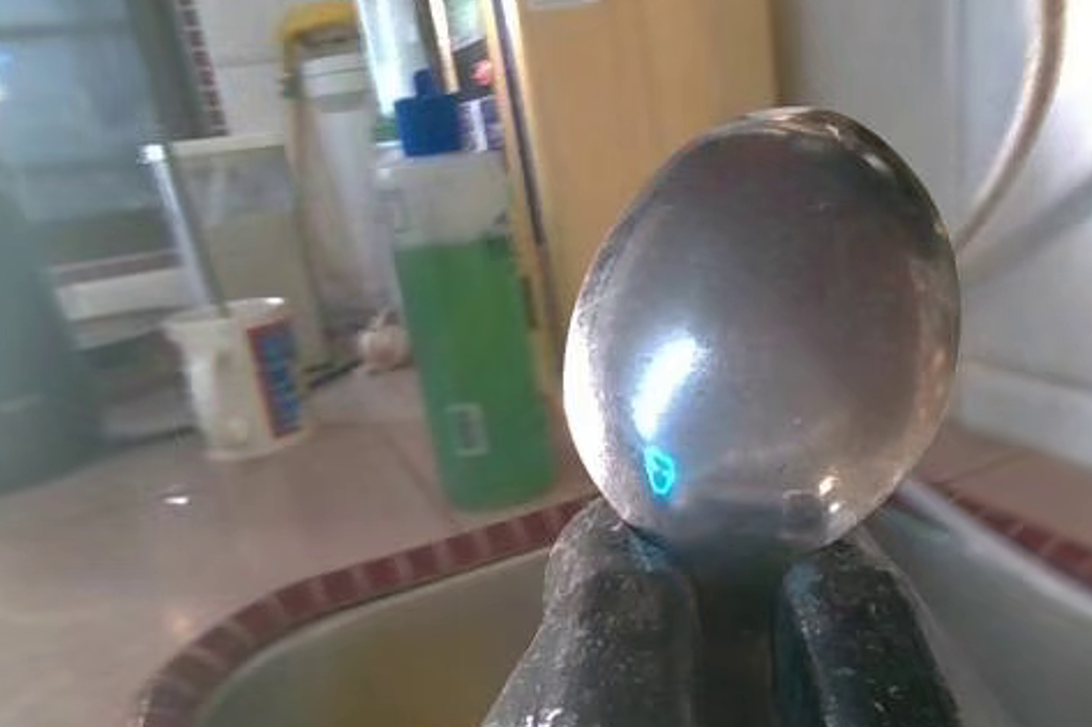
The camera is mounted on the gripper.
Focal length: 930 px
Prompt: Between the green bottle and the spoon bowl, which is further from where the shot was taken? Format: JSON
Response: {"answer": "green bottle"}

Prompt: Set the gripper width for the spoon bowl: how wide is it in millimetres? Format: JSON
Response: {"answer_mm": 35}

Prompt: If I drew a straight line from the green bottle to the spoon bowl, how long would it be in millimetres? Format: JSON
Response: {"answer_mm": 371}

